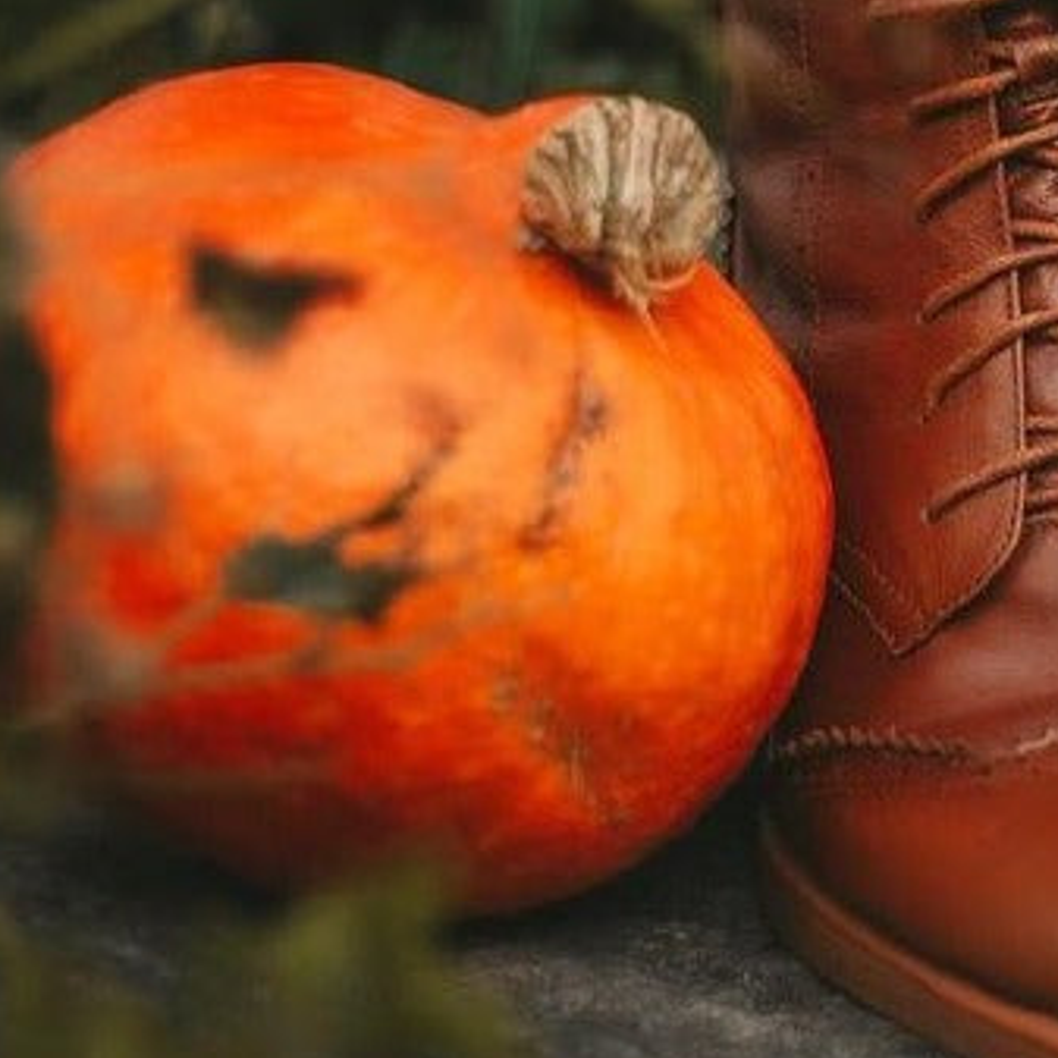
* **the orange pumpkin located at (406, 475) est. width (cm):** 15.9
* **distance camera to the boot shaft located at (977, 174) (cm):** 105.3
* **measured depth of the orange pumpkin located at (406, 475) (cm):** 92.8
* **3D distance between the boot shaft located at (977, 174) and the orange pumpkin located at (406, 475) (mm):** 161
